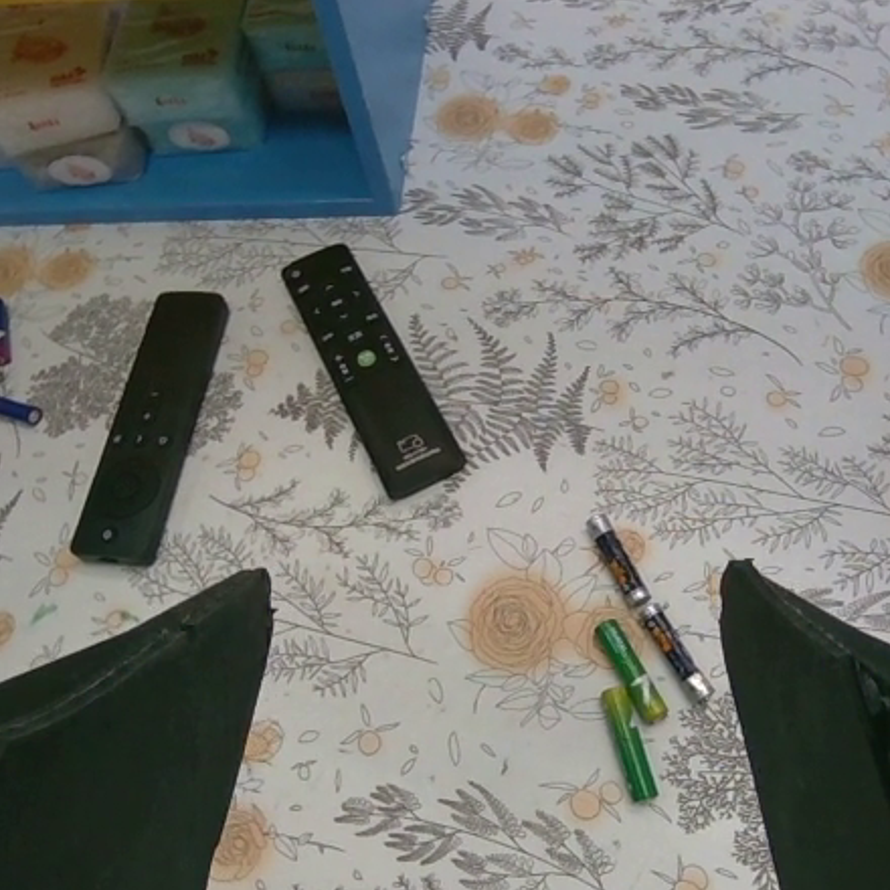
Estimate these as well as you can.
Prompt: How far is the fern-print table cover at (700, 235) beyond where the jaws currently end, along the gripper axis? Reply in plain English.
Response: 0.292 meters or so.

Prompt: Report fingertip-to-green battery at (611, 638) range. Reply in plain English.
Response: Roughly 0.185 meters.

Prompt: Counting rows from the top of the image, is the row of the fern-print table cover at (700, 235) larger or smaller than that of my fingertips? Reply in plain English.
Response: The row number is smaller for the fern-print table cover at (700, 235).

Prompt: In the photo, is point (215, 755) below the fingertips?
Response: Yes.

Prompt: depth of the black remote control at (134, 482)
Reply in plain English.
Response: Approximately 0.369 meters.

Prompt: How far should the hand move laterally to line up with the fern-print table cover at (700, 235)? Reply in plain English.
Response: 0.105 meters right, more or less.

